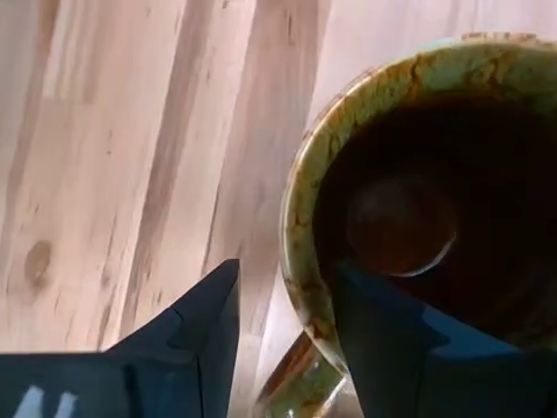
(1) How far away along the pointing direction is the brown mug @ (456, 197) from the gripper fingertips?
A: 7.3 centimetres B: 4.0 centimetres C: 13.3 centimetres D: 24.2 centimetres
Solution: A
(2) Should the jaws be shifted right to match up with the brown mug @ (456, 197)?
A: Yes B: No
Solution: A
